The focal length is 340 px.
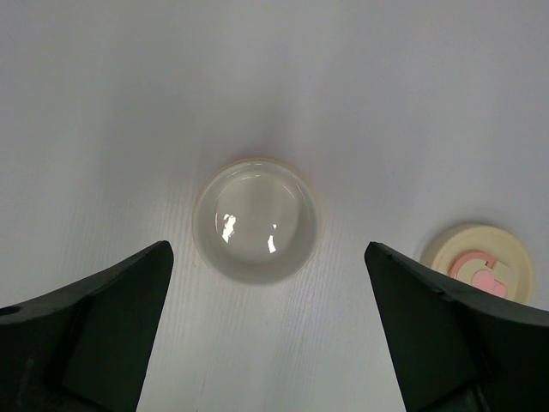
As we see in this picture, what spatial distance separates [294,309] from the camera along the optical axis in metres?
0.345

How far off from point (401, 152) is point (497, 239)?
134 millimetres

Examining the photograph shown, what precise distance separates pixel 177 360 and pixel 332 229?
0.678 feet

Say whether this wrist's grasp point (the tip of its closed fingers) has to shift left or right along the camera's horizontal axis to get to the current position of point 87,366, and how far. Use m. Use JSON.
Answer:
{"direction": "left", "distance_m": 0.045}

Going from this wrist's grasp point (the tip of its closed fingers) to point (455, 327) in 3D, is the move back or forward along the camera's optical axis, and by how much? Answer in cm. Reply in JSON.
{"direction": "back", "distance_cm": 7.0}

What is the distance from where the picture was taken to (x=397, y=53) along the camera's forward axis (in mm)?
342

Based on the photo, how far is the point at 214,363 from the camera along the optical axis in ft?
1.122

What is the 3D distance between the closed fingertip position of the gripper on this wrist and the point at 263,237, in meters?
0.187

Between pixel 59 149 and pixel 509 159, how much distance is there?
1.521 feet

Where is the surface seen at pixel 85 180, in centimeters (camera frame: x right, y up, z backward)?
(-18.7, 2.8, -32.6)

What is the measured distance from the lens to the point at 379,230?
13.69 inches

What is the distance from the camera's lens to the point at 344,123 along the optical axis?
1.117 feet

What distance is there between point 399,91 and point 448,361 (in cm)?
31.7

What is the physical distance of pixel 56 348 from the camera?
2.76 inches

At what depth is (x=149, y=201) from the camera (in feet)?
1.086

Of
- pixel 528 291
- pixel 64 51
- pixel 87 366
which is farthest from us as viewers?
pixel 528 291

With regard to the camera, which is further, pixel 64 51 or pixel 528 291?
pixel 528 291

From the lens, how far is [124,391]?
102mm

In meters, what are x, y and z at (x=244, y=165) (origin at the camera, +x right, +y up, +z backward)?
(-0.029, 0.041, -0.312)

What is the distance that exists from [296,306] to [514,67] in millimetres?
342

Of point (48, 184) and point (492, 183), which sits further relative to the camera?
point (492, 183)

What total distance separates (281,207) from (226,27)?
7.38 inches

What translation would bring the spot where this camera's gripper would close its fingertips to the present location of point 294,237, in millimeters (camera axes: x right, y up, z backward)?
(21, -9, -190)

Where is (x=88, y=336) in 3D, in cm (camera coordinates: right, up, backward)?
(-4.7, -3.2, -8.2)

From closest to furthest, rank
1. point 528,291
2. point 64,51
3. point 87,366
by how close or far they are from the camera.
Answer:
point 87,366 < point 64,51 < point 528,291

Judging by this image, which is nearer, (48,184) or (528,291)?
(48,184)

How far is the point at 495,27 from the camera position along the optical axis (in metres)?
0.348
